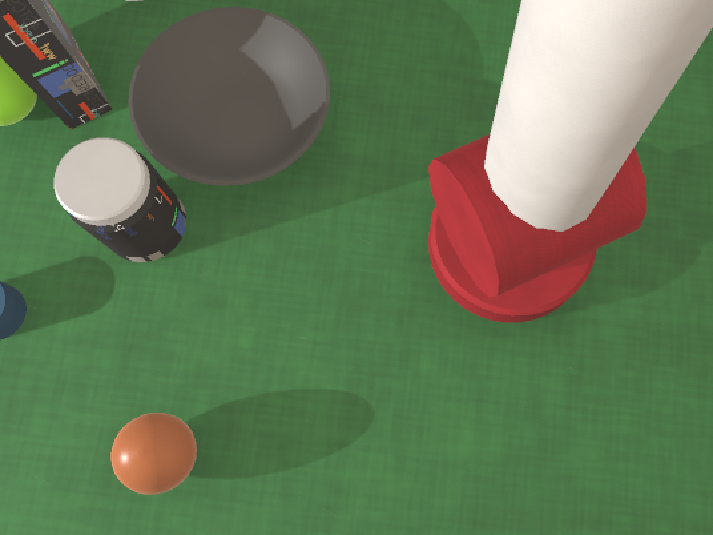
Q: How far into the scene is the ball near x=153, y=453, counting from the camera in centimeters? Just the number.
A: 48.8
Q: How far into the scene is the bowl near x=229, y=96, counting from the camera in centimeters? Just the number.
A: 62.4
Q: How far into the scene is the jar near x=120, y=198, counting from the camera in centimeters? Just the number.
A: 49.6
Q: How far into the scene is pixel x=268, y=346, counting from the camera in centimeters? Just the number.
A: 56.4
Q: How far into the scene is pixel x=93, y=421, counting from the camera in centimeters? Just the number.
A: 55.4
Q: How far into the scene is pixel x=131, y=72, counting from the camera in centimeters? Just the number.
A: 63.9
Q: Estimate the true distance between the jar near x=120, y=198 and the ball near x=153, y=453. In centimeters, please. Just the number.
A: 17.8
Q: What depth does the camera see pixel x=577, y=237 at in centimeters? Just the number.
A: 43.6
